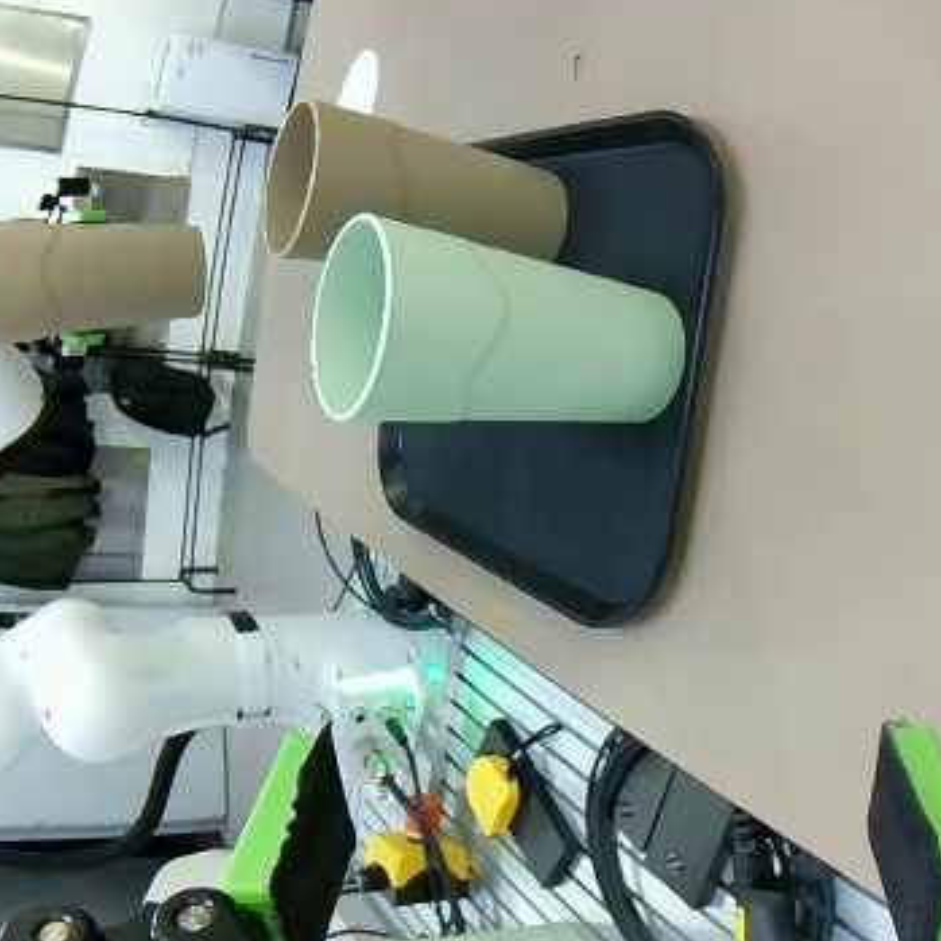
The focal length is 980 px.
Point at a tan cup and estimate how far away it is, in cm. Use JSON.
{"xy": [343, 163], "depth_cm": 45.9}
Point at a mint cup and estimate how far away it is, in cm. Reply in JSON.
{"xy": [438, 327], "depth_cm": 37.7}
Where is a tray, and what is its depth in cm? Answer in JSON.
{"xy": [564, 508], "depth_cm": 54.5}
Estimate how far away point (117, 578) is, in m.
4.085
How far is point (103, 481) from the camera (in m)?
3.964
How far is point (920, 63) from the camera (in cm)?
35.3
